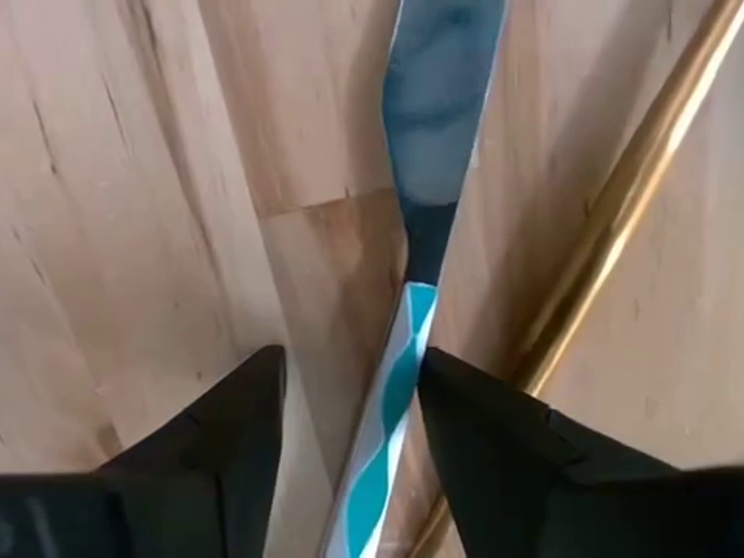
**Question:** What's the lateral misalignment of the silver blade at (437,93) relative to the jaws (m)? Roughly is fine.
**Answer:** right 0.01 metres

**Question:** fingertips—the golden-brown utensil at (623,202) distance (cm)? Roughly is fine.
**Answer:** 6 centimetres

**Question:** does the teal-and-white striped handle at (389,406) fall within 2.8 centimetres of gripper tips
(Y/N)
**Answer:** Y

